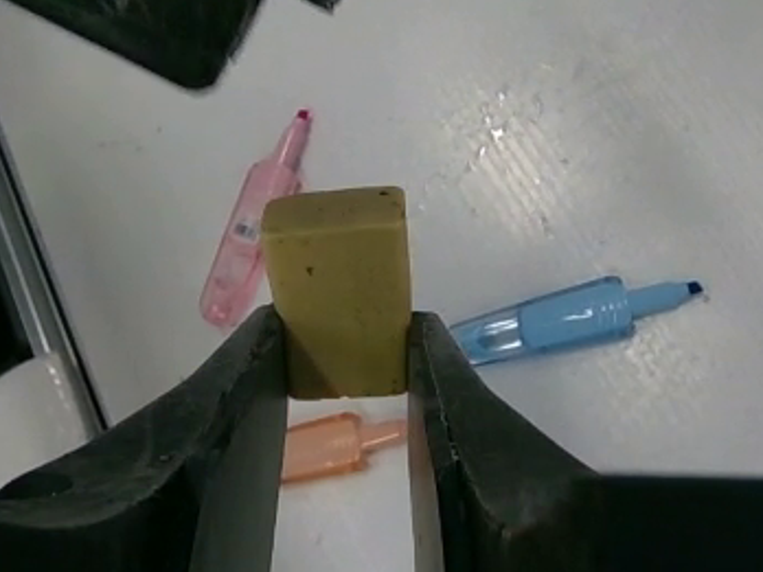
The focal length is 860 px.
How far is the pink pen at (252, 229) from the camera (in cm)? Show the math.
True size ≈ 11.6 cm
Edge pixels: (215, 325), (300, 111)
Size in the image = √((300 - 215)² + (325 - 111)²) = 230 px
Distance = focal length · true size / size in the image = 860 · 11.6 / 230 = 43.4 cm
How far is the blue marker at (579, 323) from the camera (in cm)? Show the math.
True size ≈ 2.5 cm
Edge pixels: (571, 288), (585, 345)
Size in the image = √((585 - 571)² + (345 - 288)²) = 59 px
Distance = focal length · true size / size in the image = 860 · 2.5 / 59 = 36.4 cm
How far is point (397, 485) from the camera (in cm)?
38.7
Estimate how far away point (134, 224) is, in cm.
46.5
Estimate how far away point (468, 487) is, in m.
0.073
